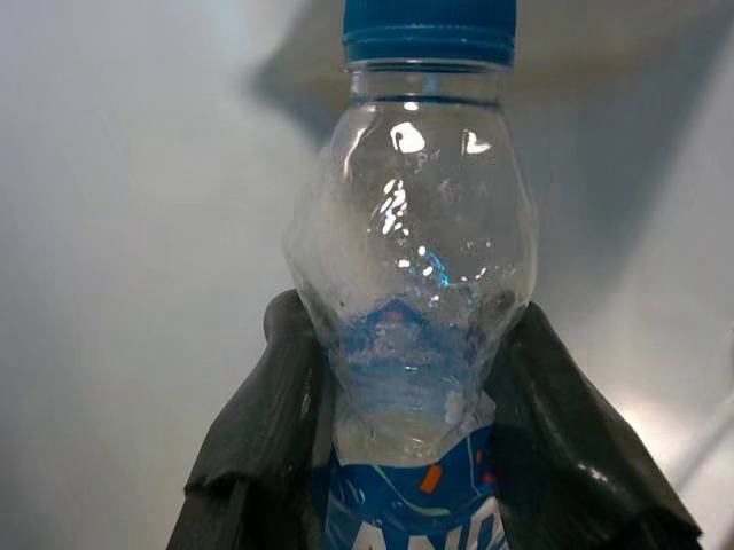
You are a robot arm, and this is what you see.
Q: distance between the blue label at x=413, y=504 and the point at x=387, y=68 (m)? 0.068 m
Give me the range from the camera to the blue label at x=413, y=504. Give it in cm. 7.6 cm
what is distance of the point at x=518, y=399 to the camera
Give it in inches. 2.7 in
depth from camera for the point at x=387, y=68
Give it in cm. 6.7 cm
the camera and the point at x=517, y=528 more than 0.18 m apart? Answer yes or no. no
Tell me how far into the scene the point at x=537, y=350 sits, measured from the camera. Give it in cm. 7.2 cm
